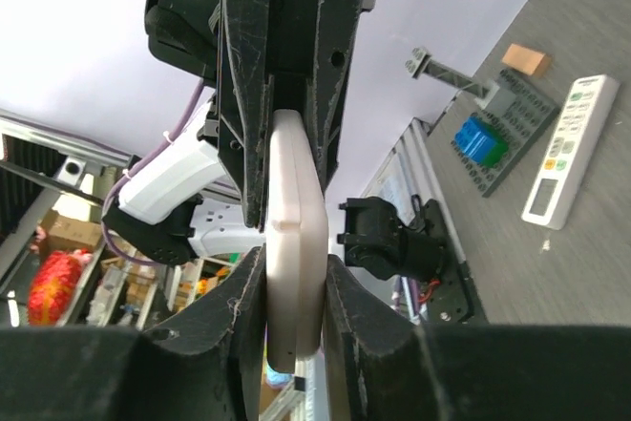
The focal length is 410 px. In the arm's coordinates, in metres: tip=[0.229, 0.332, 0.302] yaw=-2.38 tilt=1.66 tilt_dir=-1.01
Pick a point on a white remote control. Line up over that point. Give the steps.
White remote control: at (589, 100)
Going straight down, the gripper lands: right of the image
Gap right in the image ~ 0.065 m (measured in the arm's xy plane; from this camera angle, the point appears left of the landing spot)
Gap up in the image ~ 0.251 m
Image right, in the arm's axes = (cos(yaw), sin(yaw)) = (cos(-2.38), sin(-2.38)) = (-0.724, -0.690)
Image up, in the arm's axes = (-sin(yaw), cos(yaw)) = (0.690, -0.724)
Move = gap right * image right + gap up * image up = 0.065 * (-0.724, -0.690) + 0.251 * (0.690, -0.724) = (0.126, -0.227) m
Goal = tip + move = (0.229, 0.332) + (0.126, -0.227) = (0.355, 0.105) m
Distance to move = sqrt(0.126**2 + (-0.227)**2) = 0.260 m
Already lined up (within 0.02 m)? 0.260 >= 0.02, so no
